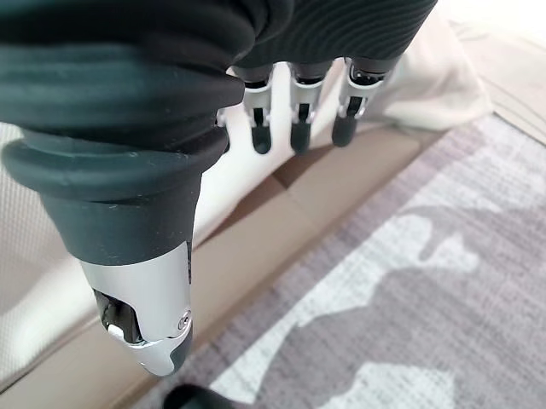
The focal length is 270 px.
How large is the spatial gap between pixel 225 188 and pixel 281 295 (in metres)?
0.324

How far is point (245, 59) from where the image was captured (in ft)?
0.327

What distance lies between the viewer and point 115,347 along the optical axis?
277mm

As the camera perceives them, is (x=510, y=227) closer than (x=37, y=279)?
No

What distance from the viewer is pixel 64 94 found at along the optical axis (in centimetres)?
3.8

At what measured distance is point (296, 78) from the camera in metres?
0.133

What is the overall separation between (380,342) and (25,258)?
0.547 meters

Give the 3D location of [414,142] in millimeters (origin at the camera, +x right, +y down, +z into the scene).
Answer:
(254, -125, 447)

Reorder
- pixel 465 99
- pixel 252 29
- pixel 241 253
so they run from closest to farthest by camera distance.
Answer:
pixel 252 29 → pixel 241 253 → pixel 465 99

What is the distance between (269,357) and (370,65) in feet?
1.625

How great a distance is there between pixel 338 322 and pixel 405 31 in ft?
1.704

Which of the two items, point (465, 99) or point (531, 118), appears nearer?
point (465, 99)

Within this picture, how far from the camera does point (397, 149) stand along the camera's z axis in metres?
0.435

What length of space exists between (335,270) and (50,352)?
1.572 feet

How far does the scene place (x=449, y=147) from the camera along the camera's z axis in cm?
71.5

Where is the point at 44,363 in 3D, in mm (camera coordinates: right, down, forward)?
(-207, 140, 257)

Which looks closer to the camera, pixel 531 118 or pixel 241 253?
pixel 241 253

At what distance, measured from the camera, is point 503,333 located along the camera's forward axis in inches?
20.56

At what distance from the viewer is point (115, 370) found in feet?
0.898

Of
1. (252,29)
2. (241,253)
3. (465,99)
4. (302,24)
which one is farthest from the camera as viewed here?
(465,99)

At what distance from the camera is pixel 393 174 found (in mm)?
433

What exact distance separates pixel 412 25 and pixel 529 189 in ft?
2.819

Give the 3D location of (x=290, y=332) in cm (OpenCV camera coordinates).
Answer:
(5.7, 21.8, 51.2)
